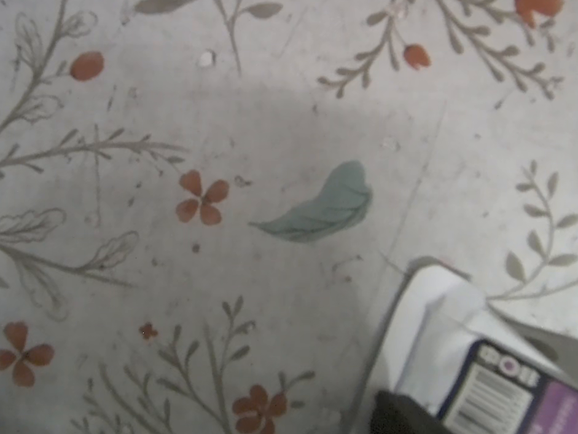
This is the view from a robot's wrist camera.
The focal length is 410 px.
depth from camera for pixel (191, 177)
approximately 3.6in
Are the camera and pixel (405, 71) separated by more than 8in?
no
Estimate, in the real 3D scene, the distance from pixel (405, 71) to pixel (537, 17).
approximately 1.3in
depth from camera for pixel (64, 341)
approximately 3.5in
